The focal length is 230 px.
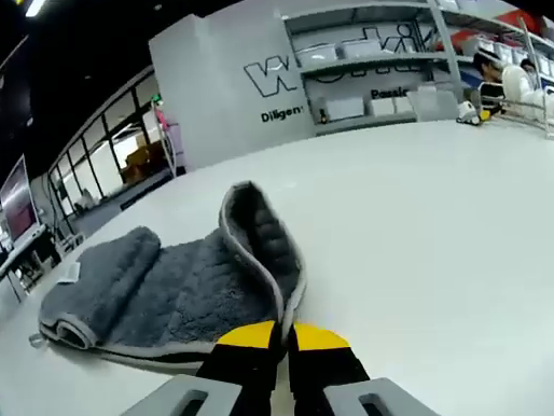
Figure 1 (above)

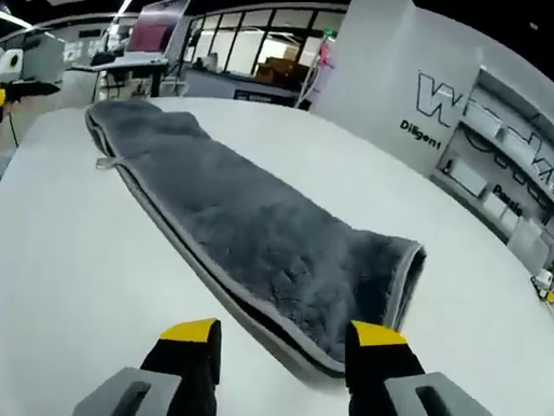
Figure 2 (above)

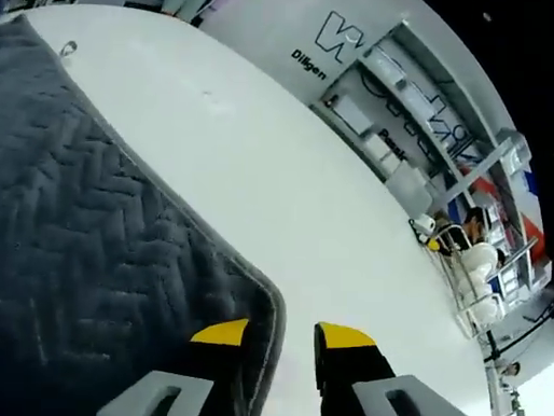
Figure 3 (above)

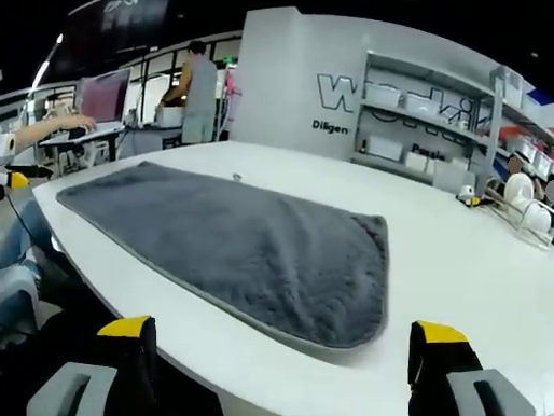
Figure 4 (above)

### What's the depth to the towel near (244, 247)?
0.295 metres

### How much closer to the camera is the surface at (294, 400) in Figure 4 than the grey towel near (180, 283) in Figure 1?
0.078 metres

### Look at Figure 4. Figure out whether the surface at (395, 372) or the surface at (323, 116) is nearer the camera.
The surface at (395, 372)

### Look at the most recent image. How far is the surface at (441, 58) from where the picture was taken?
1.831 metres

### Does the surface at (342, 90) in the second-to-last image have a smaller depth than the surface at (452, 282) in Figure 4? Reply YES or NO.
NO

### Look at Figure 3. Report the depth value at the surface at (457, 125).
1.903 metres

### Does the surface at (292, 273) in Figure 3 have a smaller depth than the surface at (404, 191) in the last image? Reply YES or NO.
YES

